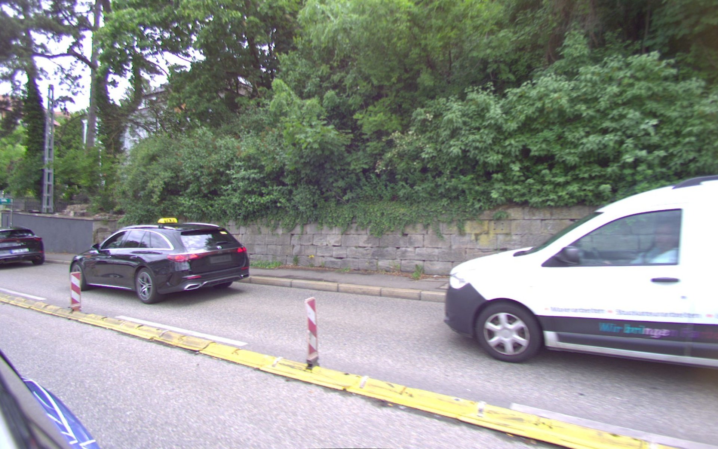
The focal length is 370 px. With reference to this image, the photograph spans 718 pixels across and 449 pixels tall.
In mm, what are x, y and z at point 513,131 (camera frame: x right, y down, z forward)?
(3161, -1762, 7361)

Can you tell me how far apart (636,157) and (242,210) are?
9685mm

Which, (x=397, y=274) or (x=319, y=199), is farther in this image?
(x=319, y=199)

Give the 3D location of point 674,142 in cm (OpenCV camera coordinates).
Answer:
(520, -127, 605)

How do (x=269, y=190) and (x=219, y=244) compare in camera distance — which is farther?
(x=269, y=190)

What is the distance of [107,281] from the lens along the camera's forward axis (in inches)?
294

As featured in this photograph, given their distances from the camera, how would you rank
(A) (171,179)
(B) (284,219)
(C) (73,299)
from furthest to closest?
(A) (171,179)
(B) (284,219)
(C) (73,299)

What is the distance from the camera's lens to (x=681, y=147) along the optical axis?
5915mm

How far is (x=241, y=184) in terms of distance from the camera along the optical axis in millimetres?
10622

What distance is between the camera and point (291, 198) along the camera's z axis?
34.2 feet

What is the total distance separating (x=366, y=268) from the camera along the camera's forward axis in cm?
920

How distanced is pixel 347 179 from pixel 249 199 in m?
2.95

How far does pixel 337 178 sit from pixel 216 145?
15.7 ft

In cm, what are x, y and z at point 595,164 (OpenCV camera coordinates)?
(441, -104, 681)

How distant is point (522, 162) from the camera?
727 cm

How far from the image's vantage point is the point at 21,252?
43.5 ft

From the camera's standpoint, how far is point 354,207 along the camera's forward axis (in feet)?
31.0

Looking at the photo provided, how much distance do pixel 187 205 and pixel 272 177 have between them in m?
3.59

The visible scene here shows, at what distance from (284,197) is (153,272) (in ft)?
14.2

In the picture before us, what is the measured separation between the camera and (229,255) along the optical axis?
7155 millimetres

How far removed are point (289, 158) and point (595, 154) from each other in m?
7.21

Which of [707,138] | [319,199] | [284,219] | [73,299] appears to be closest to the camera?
[707,138]

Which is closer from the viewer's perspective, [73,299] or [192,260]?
[192,260]
